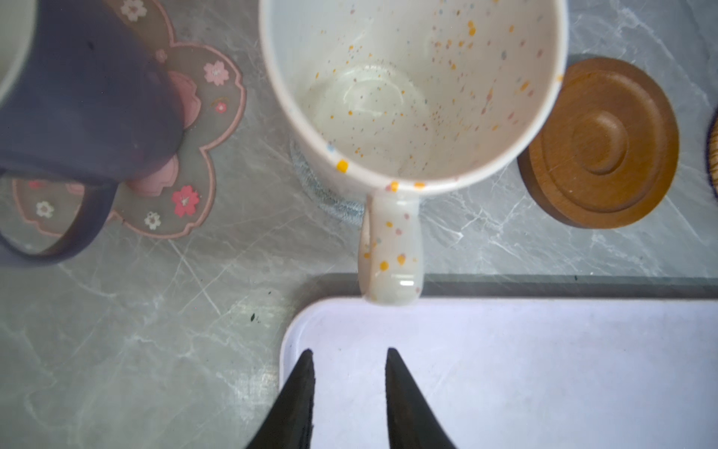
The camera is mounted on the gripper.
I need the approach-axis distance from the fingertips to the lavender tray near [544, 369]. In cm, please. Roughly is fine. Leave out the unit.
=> 5
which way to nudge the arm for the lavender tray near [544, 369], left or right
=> right
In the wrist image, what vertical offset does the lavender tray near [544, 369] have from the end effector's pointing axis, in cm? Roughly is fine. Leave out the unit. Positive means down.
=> 8
